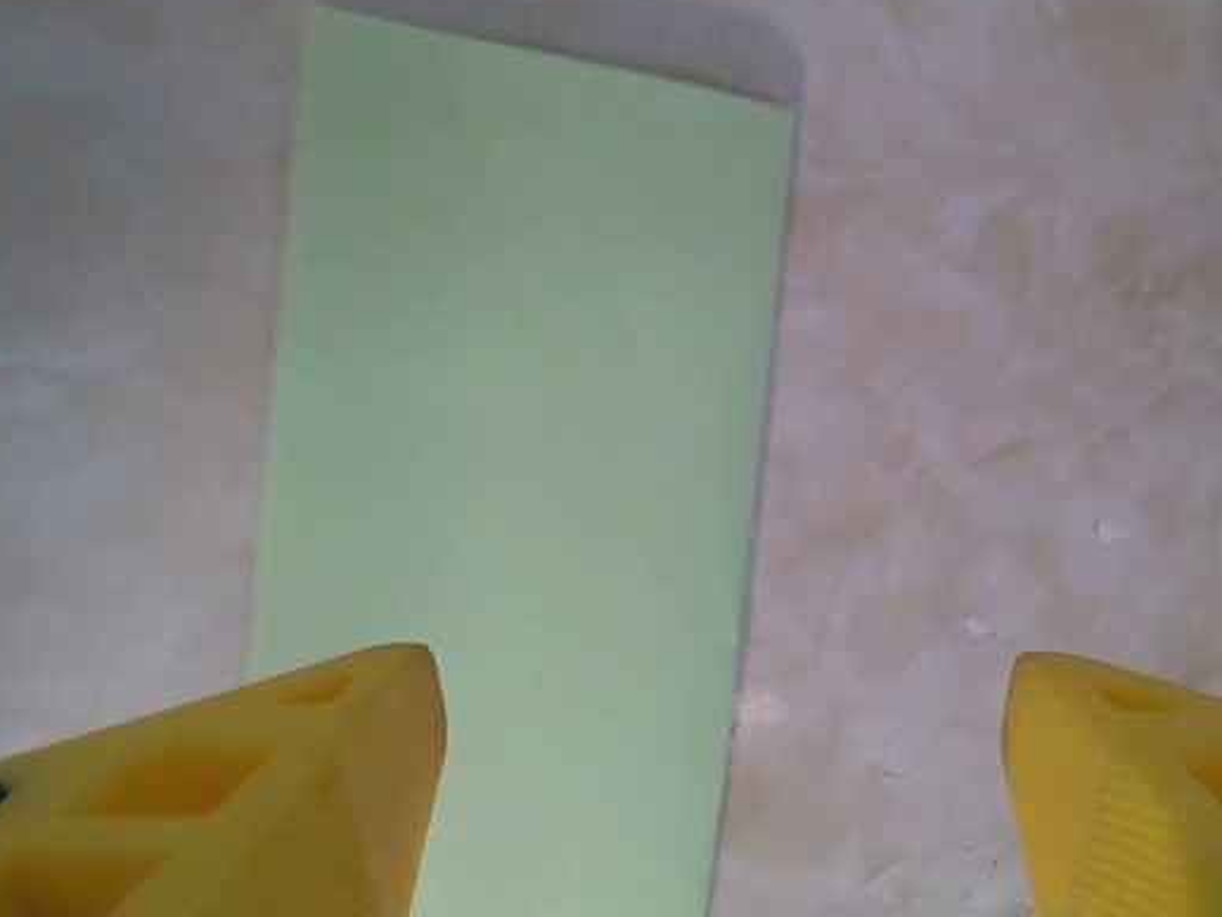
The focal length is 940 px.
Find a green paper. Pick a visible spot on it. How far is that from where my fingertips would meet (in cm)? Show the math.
Where the fingertips would meet: at (724, 696), depth ≈ 9.4 cm
Green paper: at (534, 247), depth ≈ 18.4 cm
Forward = object depth - fingertip depth = 18.4 - 9.4 = 9.0 cm
Right of the fingertips ≈ -3.7 cm
Down from the fingertips ≈ -5.6 cm
Straight-line distance = √(forward² + right² + down²) = √(9.0² + (-3.7)² + (-5.6)²) = 11.2 cm
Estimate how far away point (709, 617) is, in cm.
20.8
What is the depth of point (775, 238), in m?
0.208
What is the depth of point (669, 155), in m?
0.195
